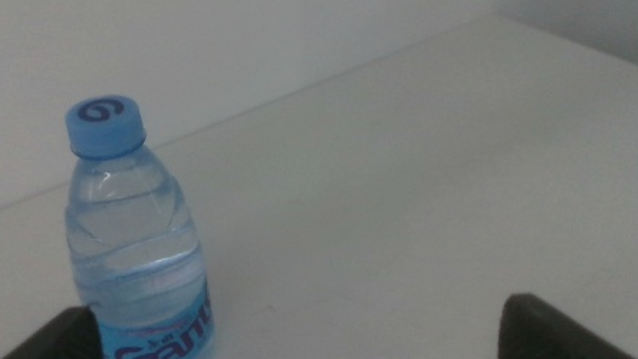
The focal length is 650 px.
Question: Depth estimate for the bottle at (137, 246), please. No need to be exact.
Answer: 28 cm

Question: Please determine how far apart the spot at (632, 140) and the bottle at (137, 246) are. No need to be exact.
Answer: 42 cm

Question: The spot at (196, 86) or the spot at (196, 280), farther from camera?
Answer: the spot at (196, 86)

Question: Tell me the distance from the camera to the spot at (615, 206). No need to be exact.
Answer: 47 cm

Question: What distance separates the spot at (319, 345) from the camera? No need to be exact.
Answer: 39 cm

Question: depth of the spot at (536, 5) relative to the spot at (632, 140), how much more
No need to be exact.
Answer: 27 cm

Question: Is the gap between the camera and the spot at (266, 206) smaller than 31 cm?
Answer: no

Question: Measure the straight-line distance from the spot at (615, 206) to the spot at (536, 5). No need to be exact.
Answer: 41 cm

